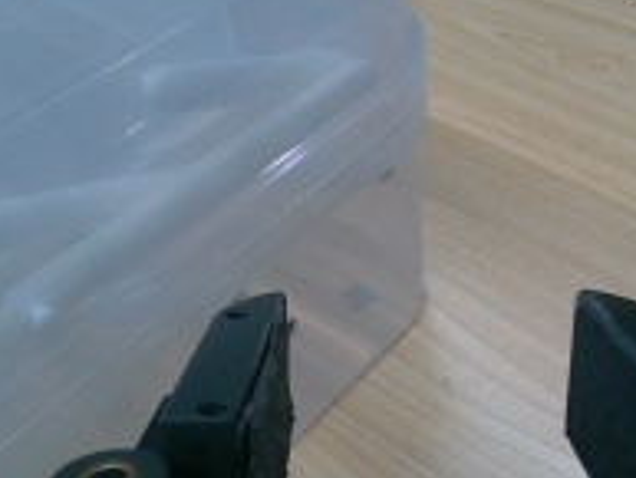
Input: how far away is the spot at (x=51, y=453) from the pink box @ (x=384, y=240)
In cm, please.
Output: I can't tell, because I don't see any pink box.
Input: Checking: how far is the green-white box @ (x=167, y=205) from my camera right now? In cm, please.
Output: This photo doesn't show any green-white box.
Input: Give the pixel coordinates of the box.
Output: (x=37, y=149)
